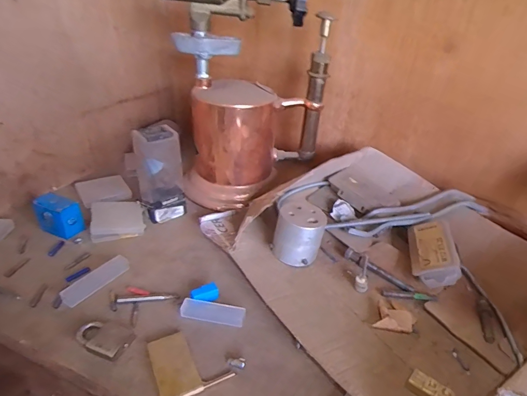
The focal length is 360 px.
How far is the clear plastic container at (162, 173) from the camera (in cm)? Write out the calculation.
Endpoints: (152, 124), (165, 222)
Actual size ≈ 11.1 cm
Size in pixels = √((165 − 152)² + (222 − 124)²) = 99 px
Depth = focal length × actual size ÷ size in pixels = 360 × 11.1 ÷ 99 = 40.4 cm
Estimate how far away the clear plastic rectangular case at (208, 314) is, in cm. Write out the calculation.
Endpoints: (180, 307), (244, 318)
Actual size ≈ 5.8 cm
Size in pixels = √((244 − 180)² + (318 − 307)²) = 65 px
Depth = focal length × actual size ÷ size in pixels = 360 × 5.8 ÷ 65 = 32.1 cm
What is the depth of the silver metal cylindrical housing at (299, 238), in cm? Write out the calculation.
Endpoints: (298, 200), (298, 267)
Actual size ≈ 6.9 cm
Size in pixels = 267 − 200 = 67 px
Depth = focal length × actual size ÷ size in pixels = 360 × 6.9 ÷ 67 = 37.1 cm
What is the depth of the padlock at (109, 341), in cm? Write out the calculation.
Endpoints: (75, 336), (136, 336)
Actual size ≈ 4.8 cm
Size in pixels = 136 − 75 = 61 px
Depth = focal length × actual size ÷ size in pixels = 360 × 4.8 ÷ 61 = 28.3 cm
